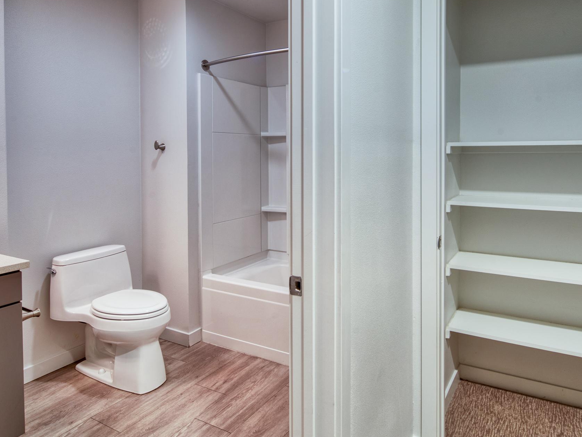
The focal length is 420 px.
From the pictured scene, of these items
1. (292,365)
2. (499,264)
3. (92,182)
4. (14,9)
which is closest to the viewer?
(292,365)

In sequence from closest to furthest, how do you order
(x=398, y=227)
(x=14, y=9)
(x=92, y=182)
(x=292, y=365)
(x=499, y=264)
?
(x=292, y=365) < (x=398, y=227) < (x=499, y=264) < (x=14, y=9) < (x=92, y=182)

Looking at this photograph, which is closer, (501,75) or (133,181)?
(501,75)

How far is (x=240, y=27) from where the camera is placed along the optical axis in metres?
3.20

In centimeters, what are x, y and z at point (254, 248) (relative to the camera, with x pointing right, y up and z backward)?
(-29, -23, -345)

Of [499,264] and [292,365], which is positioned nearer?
[292,365]

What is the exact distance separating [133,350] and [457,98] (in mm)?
2207

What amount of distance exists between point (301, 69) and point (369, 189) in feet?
1.37

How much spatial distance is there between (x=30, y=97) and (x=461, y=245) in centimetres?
254

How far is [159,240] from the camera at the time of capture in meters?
3.05

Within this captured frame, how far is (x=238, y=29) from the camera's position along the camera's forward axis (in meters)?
3.18

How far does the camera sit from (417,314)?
1733 mm

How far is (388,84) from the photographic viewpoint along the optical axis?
55.2 inches

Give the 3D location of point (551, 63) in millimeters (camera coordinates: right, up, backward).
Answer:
(1295, 772, -1980)

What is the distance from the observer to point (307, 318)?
1146 mm

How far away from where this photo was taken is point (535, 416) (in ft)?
6.59

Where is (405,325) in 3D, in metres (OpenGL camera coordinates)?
(0.46, -0.42, -1.66)

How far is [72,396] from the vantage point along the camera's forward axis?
2.41 m

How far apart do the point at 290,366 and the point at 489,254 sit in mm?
1499

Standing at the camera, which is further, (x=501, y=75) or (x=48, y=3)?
(x=48, y=3)

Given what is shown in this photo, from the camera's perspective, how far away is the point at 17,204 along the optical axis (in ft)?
8.06

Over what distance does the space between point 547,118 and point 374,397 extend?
1.62m

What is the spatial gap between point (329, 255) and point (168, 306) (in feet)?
6.18
